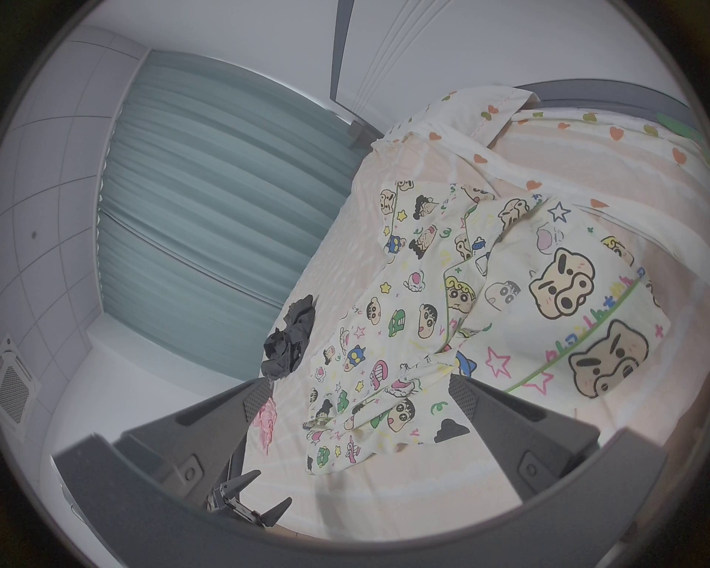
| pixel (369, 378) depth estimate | 31.3 cm |
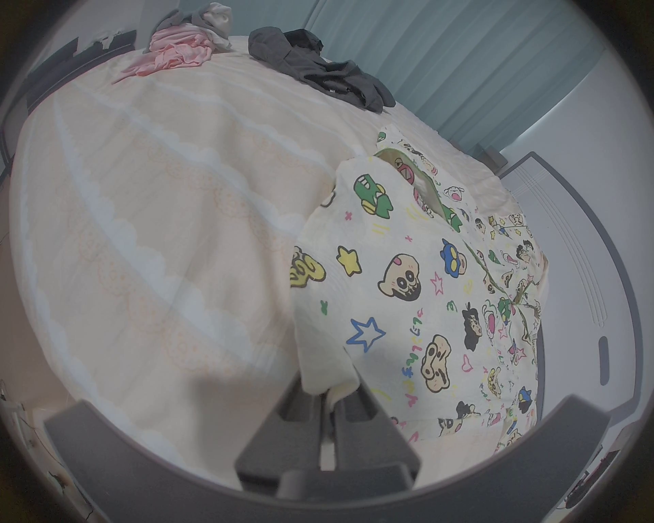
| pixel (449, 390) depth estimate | 10.6 cm |
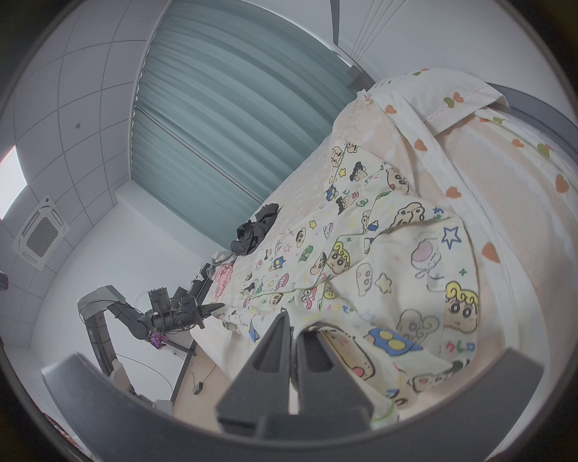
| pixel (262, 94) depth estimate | 115.1 cm |
